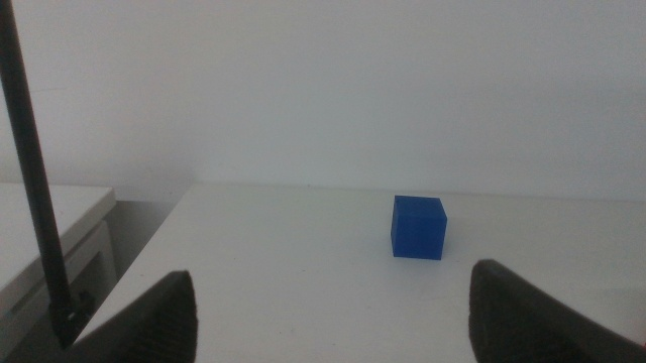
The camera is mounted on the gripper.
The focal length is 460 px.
If you measured from the camera, would the spot at (153, 97) or the spot at (518, 251) be closer?
Answer:
That's the spot at (518, 251).
Please tell me the depth of the spot at (303, 167) as seen from the camera. In mm, please.
Answer:
659 mm.
Where along the depth axis is the spot at (549, 265), counting from the camera? In mm, please.
Answer:
That's 495 mm.
Distance, the spot at (303, 167) to the spot at (295, 83)? In mm, please.
Answer:
Around 123 mm.
